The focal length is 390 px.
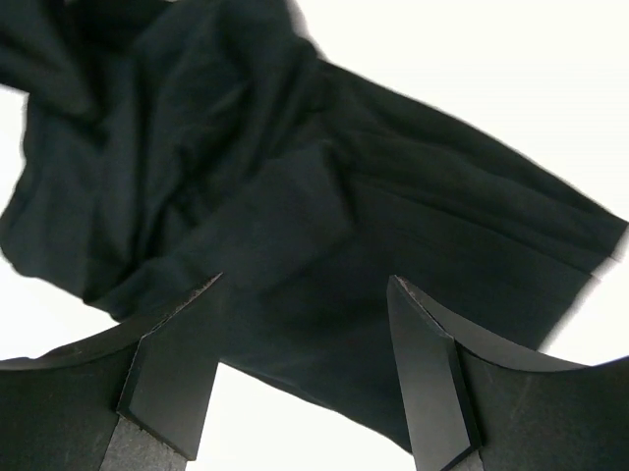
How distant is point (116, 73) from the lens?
0.218 meters

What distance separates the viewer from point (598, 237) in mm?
227

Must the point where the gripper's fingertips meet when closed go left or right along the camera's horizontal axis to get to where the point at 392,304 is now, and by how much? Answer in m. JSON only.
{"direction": "right", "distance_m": 0.031}

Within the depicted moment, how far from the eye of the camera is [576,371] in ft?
0.133

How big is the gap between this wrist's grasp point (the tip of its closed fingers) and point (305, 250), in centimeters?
9.0

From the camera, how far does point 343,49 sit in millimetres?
214

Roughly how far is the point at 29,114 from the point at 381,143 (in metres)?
0.206

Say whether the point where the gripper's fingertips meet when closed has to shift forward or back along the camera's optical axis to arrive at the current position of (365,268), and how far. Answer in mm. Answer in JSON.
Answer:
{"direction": "forward", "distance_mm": 91}

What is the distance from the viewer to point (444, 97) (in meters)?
0.217

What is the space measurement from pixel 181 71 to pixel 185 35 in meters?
0.019

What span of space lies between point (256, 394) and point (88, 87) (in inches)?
8.96

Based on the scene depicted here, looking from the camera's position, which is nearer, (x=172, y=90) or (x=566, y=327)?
(x=172, y=90)

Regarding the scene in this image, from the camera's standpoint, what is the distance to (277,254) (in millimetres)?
240

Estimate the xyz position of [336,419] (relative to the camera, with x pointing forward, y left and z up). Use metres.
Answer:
(0.285, -0.010, -0.139)

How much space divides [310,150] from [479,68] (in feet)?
0.340

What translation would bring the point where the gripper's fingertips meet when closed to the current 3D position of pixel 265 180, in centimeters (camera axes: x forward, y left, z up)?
(7.9, 2.8, 5.0)

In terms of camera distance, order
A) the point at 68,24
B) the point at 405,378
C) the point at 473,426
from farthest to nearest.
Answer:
the point at 68,24 → the point at 405,378 → the point at 473,426

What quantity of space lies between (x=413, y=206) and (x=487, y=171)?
4.7 cm

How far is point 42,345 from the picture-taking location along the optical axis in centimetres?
28.8

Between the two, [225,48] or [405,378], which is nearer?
[405,378]

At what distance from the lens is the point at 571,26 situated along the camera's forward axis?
0.202m

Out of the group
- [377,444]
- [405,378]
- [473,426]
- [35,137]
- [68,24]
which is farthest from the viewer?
[377,444]

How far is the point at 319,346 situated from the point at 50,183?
198 mm

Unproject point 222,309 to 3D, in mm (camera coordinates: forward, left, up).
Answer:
(141, 37, -28)

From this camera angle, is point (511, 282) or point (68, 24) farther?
point (511, 282)

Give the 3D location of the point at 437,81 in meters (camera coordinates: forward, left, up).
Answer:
(0.215, -0.064, 0.085)

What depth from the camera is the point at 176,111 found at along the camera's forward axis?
0.223 metres
